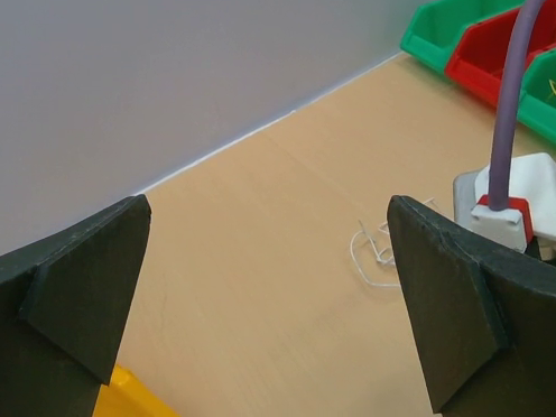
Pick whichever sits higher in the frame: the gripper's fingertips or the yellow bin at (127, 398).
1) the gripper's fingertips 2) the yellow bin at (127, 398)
1
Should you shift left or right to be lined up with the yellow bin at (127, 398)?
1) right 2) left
2
